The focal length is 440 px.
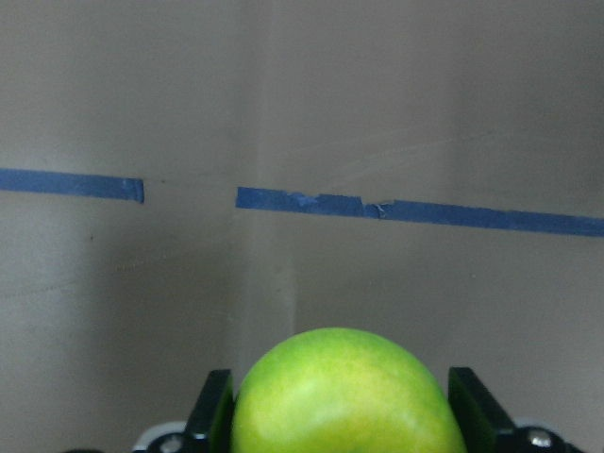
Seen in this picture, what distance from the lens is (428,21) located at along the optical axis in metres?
0.202

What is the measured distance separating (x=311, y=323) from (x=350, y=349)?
2.64 inches

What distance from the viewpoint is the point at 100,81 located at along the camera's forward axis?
0.637 feet

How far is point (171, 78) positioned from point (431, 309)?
165 millimetres

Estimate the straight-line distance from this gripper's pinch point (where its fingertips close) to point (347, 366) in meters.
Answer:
0.023

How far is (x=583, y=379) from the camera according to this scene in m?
0.231

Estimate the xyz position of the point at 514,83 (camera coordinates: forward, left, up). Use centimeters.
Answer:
(20.9, -10.0, 6.9)

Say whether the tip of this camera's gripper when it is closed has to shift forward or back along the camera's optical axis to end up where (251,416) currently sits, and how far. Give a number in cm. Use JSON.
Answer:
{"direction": "back", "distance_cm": 2.2}

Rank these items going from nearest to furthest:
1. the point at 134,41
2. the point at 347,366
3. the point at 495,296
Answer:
the point at 347,366 < the point at 134,41 < the point at 495,296

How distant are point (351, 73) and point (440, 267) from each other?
10.3 cm

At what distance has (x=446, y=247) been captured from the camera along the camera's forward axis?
21.6 centimetres

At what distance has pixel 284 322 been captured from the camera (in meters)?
0.214

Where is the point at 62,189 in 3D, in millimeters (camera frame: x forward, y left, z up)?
(198, 110, 18)

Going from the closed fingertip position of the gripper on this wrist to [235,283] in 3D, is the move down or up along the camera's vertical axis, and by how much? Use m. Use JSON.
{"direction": "up", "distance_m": 0.031}

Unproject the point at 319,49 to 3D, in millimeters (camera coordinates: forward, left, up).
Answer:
(200, -7, 82)

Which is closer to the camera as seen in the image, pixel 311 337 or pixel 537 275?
pixel 311 337

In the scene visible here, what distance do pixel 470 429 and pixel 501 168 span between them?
5.17 inches

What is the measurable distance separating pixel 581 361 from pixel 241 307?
7.10 inches

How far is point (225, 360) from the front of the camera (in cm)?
21.4

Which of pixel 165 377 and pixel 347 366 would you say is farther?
pixel 165 377

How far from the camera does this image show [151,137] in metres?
0.199

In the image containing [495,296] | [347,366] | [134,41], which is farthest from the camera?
[495,296]

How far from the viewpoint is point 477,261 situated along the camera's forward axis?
0.715 ft

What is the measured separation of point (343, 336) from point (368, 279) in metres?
0.061

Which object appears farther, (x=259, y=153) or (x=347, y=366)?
(x=259, y=153)

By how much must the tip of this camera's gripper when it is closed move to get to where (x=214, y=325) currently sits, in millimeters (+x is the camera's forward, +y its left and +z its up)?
(51, 56, 11)

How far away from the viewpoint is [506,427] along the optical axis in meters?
0.112
